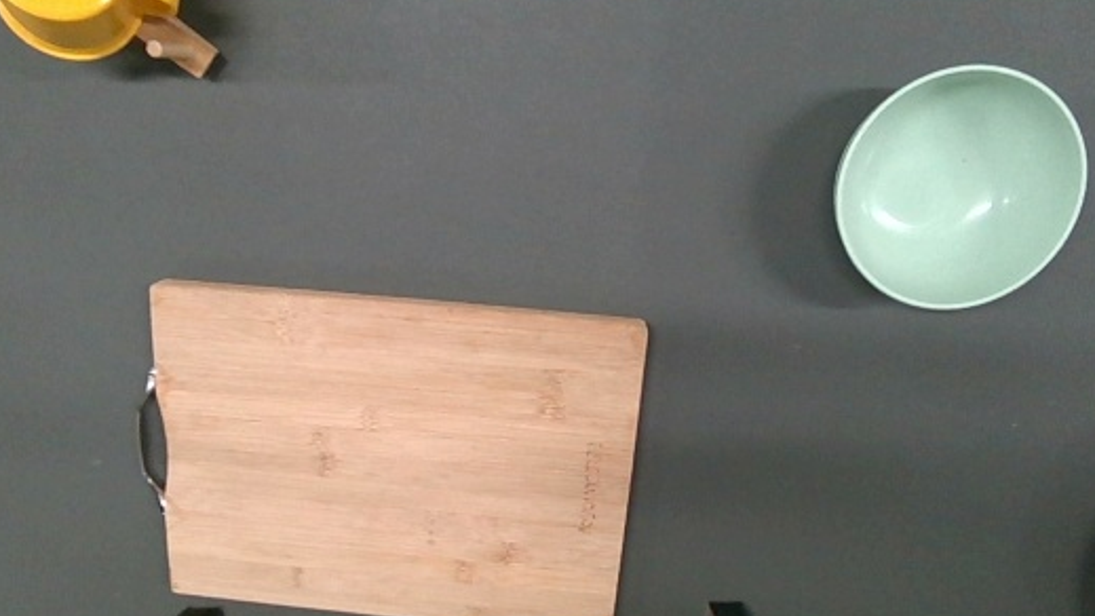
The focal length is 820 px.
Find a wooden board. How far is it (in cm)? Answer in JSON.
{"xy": [391, 456], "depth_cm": 56.4}
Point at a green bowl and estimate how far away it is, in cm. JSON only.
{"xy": [963, 176], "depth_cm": 48.6}
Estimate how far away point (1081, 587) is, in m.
0.572
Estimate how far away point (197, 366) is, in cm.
55.5
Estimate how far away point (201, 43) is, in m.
0.491
